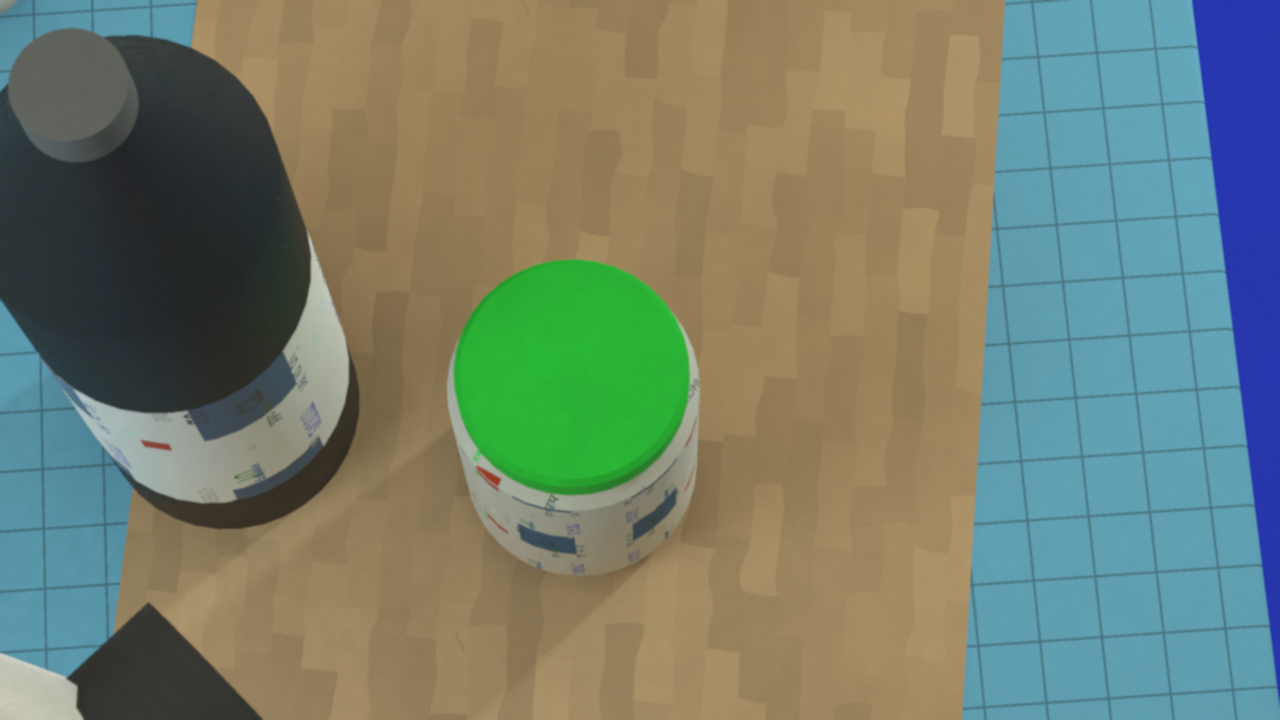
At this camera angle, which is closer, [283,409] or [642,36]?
[283,409]

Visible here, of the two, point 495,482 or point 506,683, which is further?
point 506,683

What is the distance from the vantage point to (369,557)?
3.543 ft

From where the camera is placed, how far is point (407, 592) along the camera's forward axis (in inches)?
42.38

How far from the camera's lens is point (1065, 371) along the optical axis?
3.595ft

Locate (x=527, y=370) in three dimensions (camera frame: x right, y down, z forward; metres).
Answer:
(-0.034, 0.003, 0.968)

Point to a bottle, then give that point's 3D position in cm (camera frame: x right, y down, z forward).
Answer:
[171,276], at (-12.4, -2.2, 84.7)

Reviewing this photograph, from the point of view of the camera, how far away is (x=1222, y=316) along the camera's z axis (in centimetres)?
110.1

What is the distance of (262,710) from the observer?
3.498ft

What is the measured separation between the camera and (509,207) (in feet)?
3.651

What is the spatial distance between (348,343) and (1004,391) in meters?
0.226

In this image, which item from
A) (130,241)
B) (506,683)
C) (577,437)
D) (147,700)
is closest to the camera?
(147,700)

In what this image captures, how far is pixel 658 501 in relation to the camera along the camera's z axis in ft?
3.315

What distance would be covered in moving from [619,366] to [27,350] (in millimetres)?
244

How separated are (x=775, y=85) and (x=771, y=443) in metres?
0.130

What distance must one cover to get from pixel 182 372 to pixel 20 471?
0.212 meters

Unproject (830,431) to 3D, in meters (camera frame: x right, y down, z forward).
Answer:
(0.065, 0.024, 1.090)

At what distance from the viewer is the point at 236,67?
112.8cm
